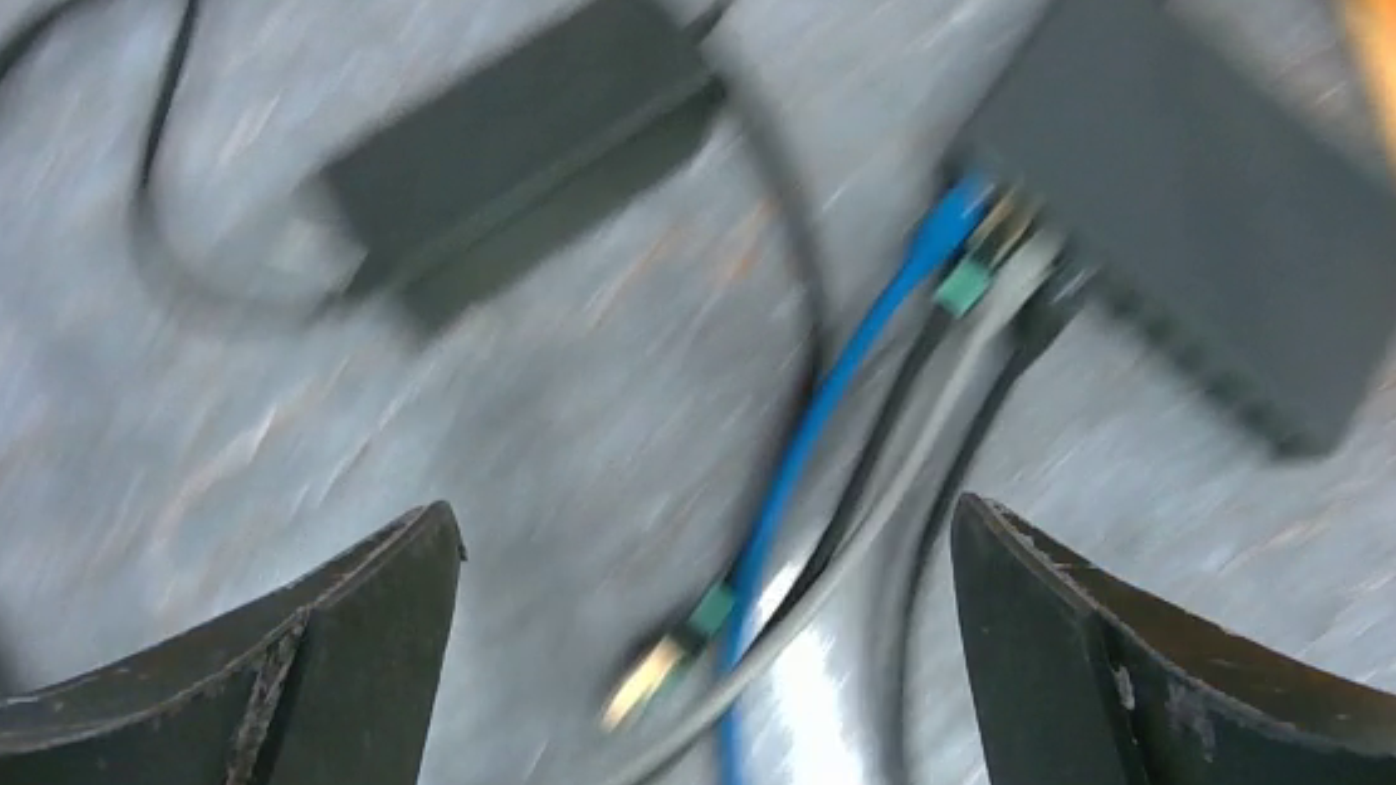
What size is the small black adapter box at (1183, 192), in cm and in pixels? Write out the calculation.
Actual span ≈ 15.7 cm
Edge pixels: (1014, 56), (1382, 353)
Span in pixels = √((1382 - 1014)² + (353 - 56)²) = 473 px
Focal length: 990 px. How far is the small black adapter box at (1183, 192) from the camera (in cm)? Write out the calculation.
Depth = focal length × actual span / span in pixels = 990 × 15.7 / 473 = 32.9 cm
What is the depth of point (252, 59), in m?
0.284
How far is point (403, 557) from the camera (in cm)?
12.4
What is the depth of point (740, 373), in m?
0.301
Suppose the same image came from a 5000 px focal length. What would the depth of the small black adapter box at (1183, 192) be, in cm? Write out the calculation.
Depth = focal length × actual span / span in pixels = 5000 × 15.7 / 473 = 166.0 cm
